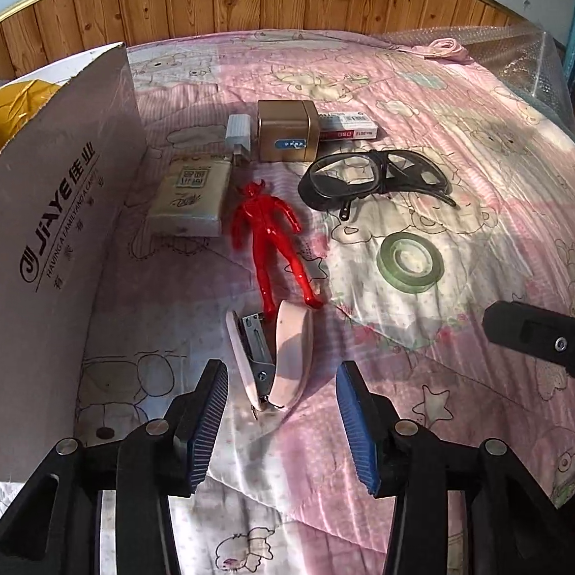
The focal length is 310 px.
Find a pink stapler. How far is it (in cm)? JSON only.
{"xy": [274, 382], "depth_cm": 15.0}
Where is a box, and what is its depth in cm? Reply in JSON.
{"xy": [288, 124], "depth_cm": 23.7}
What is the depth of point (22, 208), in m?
0.11
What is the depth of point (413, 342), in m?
0.19
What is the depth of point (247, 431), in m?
0.15
